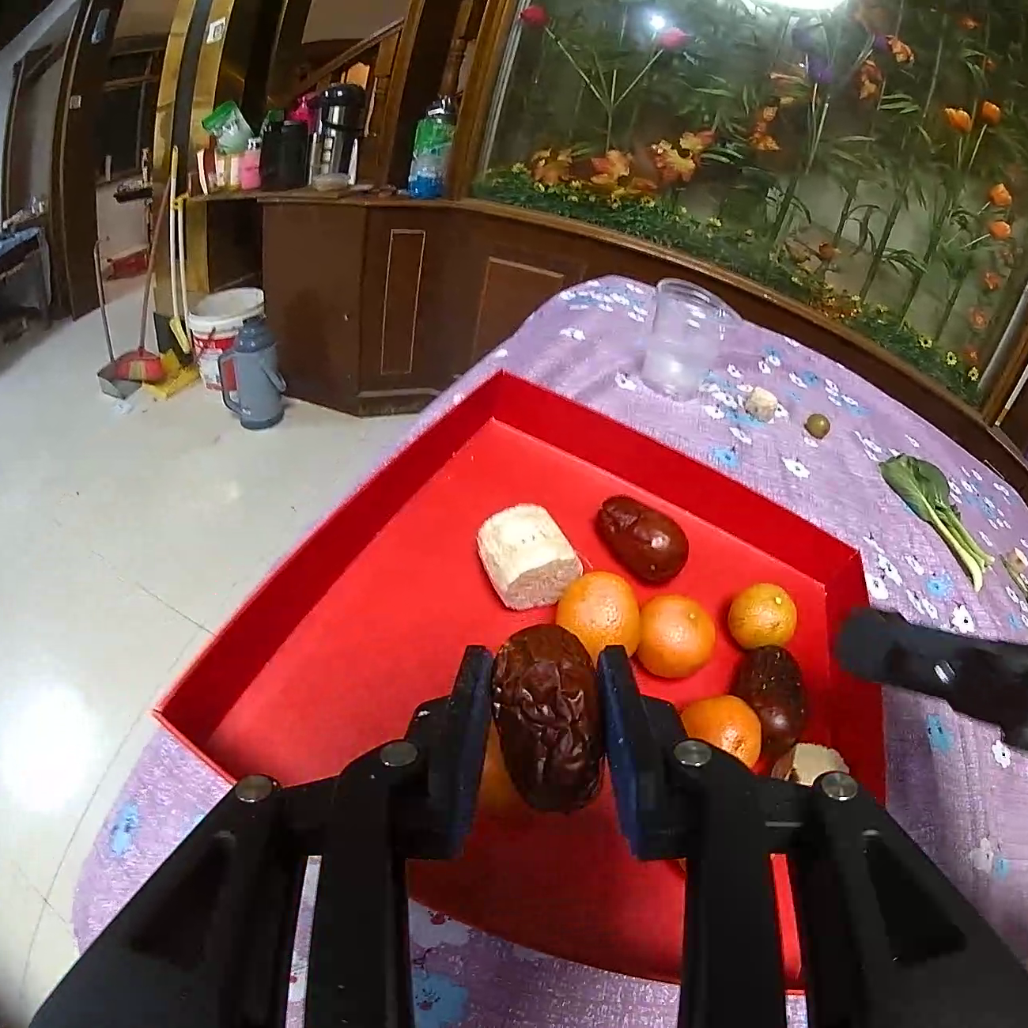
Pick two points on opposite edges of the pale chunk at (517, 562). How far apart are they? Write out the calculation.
Actual size ≈ 3.3 cm
Opposite edges: (489, 580), (563, 534)
Size in pixels = √((563 - 489)² + (580 - 534)²) = 87 px
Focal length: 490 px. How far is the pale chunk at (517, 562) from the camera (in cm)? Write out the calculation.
Depth = focal length · actual size / size in pixels = 490 · 3.3 / 87 = 18.6 cm
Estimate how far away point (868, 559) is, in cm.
29.0
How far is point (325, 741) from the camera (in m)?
0.14
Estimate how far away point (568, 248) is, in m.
1.16
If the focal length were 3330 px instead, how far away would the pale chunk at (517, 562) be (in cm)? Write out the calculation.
Depth = focal length · actual size / size in pixels = 3330 · 3.3 / 87 = 126.3 cm
